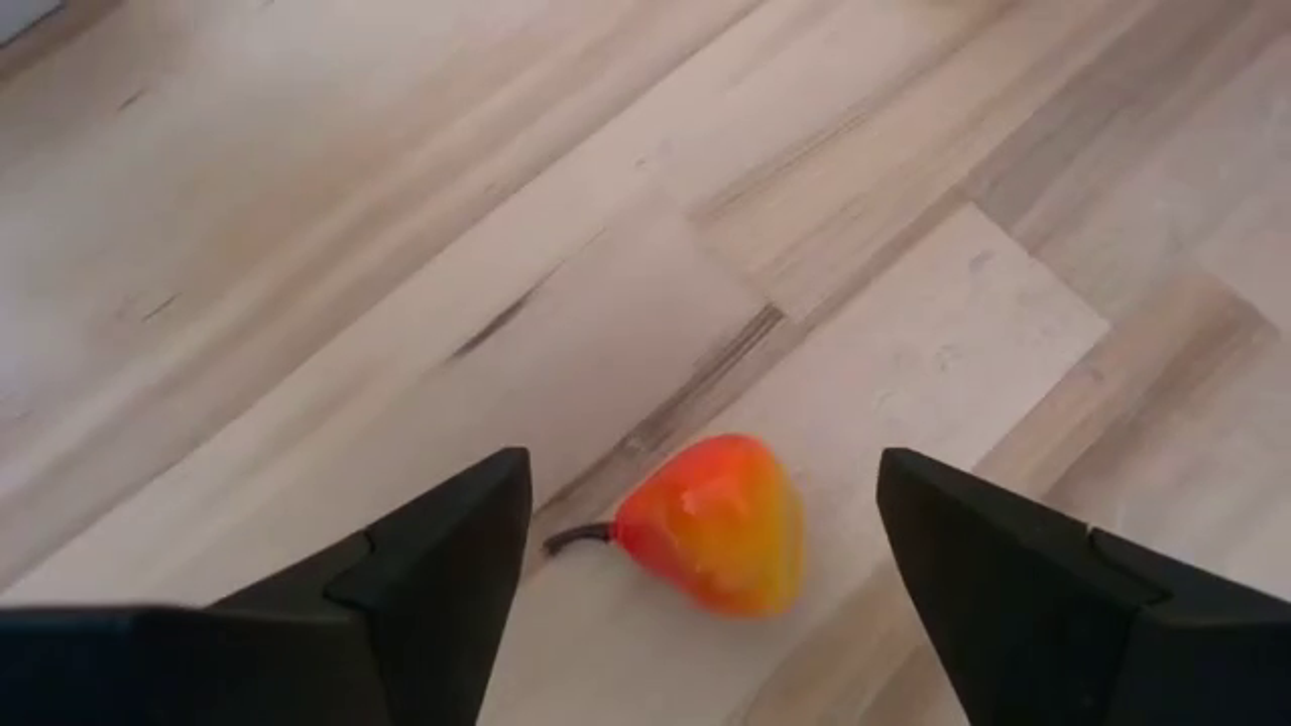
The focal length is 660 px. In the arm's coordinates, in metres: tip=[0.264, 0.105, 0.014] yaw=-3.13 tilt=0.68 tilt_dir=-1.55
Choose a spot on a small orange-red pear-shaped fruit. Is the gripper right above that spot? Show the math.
Small orange-red pear-shaped fruit: pixel (709, 525)
Where the gripper would land: (711, 483)
Gap right in the image ≈ 0.000 m
Gap up in the image ≈ -0.007 m
Image right, in the arm's axes = (cos(yaw), sin(yaw)) = (cos(-3.13), sin(-3.13)) = (-1.000, -0.012)
Image up, in the arm's axes = (-sin(yaw), cos(yaw)) = (0.012, -1.000)
Move = gap right × image right + gap up × image up = 0.000 × (-1.000, -0.012) + (-0.007) × (0.012, -1.000) = (0.000, 0.007) m
Goal = tip + move = (0.264, 0.105) + (0.000, 0.007) = (0.264, 0.112) m
Length of the move = √(0.000² + 0.007²) = 0.007 m
Lined up (within 0.02 m)? 0.007 < 0.02, so yes
